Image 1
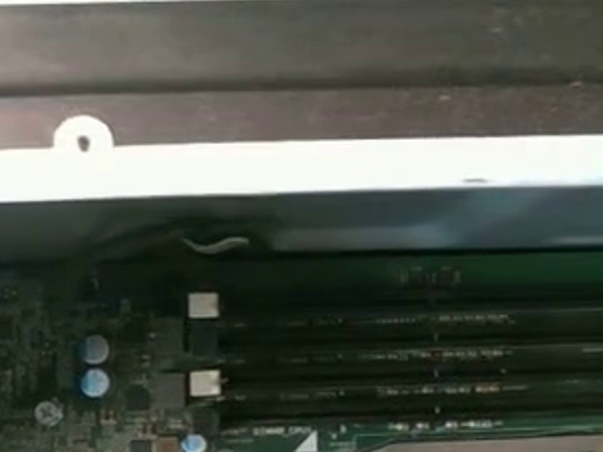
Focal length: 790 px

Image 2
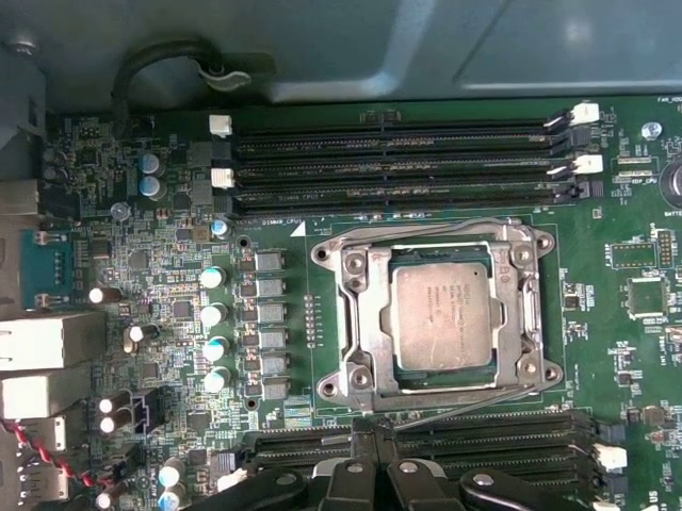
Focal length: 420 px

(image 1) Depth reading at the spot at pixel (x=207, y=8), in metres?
0.078 metres
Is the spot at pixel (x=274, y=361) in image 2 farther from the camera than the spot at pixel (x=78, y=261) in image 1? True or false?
False
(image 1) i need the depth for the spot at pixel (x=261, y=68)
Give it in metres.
0.077 metres
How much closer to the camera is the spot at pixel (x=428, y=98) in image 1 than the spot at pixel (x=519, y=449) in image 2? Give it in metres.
0.094 metres
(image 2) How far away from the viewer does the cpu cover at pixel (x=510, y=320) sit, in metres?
0.171 metres
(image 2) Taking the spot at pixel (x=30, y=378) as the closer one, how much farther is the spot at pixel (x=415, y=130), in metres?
0.033 metres
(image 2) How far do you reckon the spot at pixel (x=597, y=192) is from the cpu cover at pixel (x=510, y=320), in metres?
0.060 metres
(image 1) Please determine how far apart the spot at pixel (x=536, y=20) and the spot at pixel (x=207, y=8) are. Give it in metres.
0.031 metres
